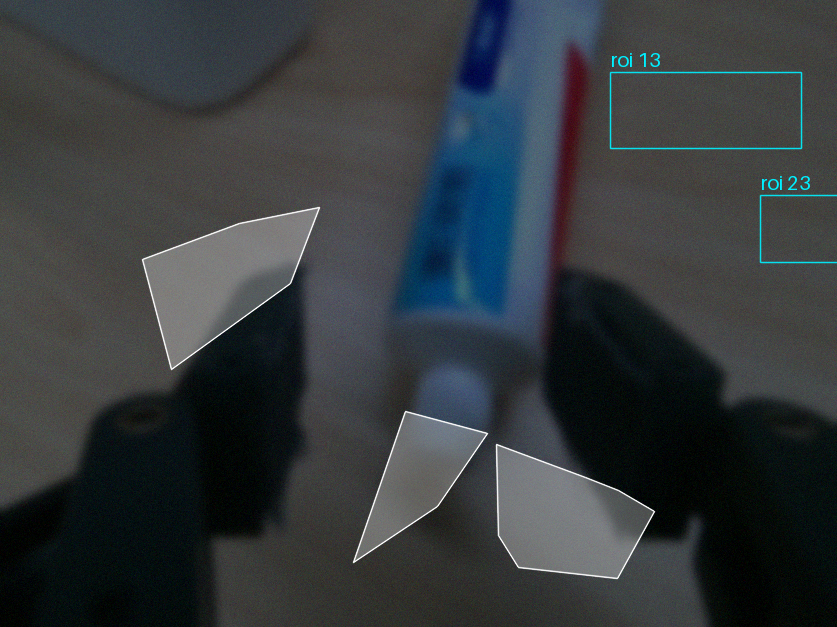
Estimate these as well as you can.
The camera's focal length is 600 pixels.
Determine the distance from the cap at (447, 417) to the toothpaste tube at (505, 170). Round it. roughly 6 centimetres
